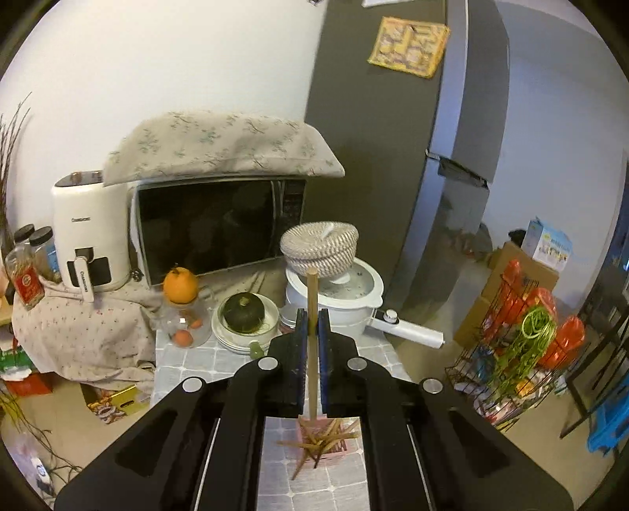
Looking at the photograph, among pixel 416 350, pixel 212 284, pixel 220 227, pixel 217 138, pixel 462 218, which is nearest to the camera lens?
pixel 217 138

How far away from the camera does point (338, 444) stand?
30.8 centimetres

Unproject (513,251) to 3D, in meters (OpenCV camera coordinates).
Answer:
(0.912, -0.027, 0.834)

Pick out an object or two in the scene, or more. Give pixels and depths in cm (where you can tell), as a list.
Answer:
- pink holder (328, 440): 31.1 cm
- counter (275, 472)

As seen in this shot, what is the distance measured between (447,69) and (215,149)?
62.0 centimetres

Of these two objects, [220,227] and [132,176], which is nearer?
[132,176]

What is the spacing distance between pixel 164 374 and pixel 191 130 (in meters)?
0.527

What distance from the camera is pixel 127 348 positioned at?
19.50 inches

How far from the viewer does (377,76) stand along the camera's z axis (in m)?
0.587

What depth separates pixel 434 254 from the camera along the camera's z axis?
0.716 meters

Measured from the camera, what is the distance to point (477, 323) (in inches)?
39.25

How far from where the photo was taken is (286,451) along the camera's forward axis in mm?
342

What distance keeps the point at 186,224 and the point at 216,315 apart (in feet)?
0.761

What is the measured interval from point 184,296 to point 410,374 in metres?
0.926

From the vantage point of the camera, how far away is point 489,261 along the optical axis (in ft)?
6.936

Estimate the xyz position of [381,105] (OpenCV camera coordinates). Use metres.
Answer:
(0.206, -0.463, 0.612)

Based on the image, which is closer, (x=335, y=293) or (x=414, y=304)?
(x=335, y=293)

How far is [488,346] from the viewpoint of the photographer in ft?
1.697
